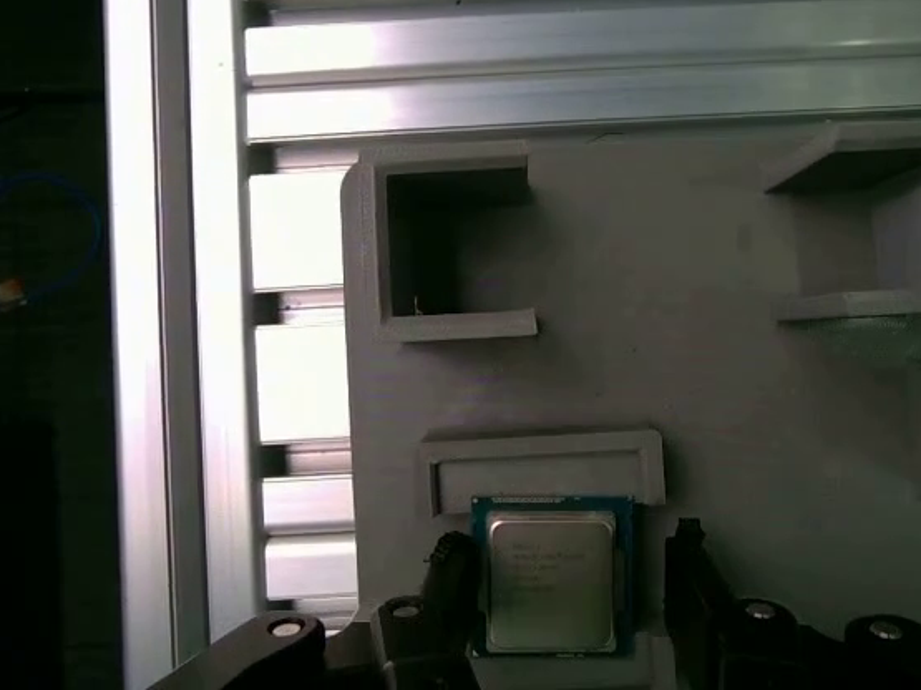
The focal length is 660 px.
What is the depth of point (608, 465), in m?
0.16
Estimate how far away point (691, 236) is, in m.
0.17
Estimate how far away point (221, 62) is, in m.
0.18
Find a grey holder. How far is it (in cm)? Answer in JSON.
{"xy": [896, 201], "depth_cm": 15.5}
